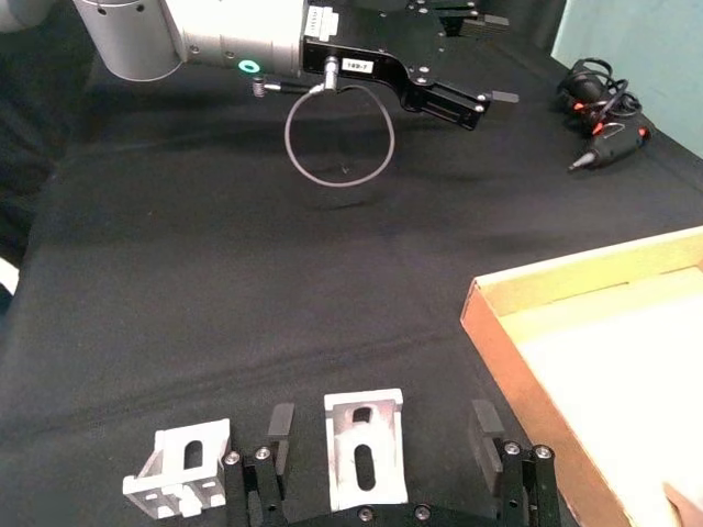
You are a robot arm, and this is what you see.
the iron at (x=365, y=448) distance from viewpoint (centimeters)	21.5
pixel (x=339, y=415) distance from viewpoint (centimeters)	19.9
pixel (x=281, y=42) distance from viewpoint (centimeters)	27.6
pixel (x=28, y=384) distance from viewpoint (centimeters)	23.2
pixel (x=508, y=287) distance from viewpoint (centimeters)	25.5
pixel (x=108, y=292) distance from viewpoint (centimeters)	27.6
